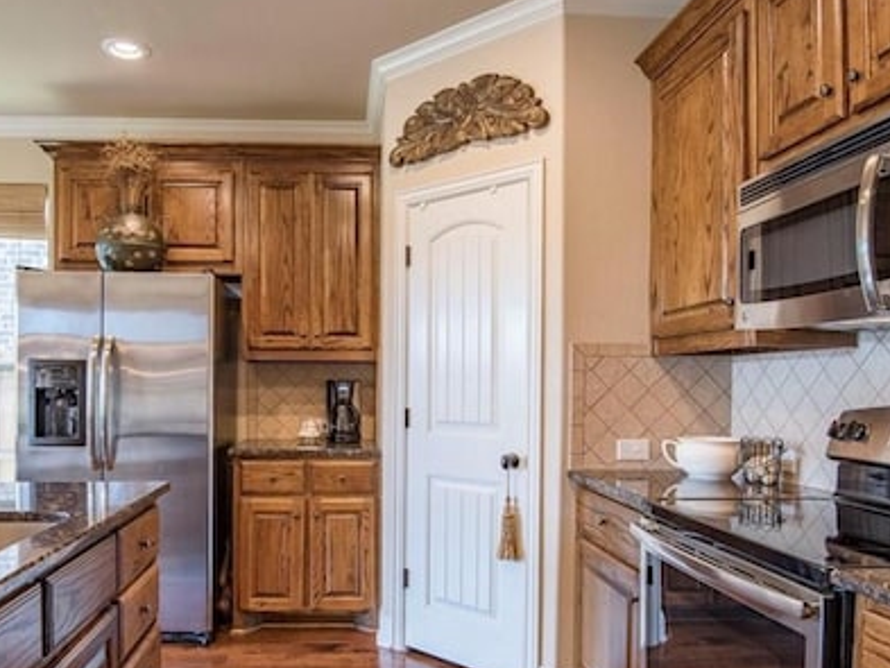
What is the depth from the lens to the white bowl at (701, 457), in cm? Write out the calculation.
Edge pixels: (662, 453), (741, 454)
Real span across the view ~ 26.1 cm
Span in the image = sqrt((741 - 662)**2 + (454 - 453)**2) = 79 px
Focal length ~ 750 px
Distance = focal length * real span / span in the image = 750 * 26.1 / 79 = 247.8 cm
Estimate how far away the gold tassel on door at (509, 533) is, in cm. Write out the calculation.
Edge pixels: (509, 497), (509, 562)
Real span across the view ~ 25.6 cm
Span in the image = 562 - 497 = 65 px
Distance = focal length * real span / span in the image = 750 * 25.6 / 65 = 295.4 cm
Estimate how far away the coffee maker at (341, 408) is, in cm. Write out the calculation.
Edge pixels: (343, 379), (343, 444)
Real span across the view ~ 36.7 cm
Span in the image = 444 - 379 = 65 px
Distance = focal length * real span / span in the image = 750 * 36.7 / 65 = 423.5 cm
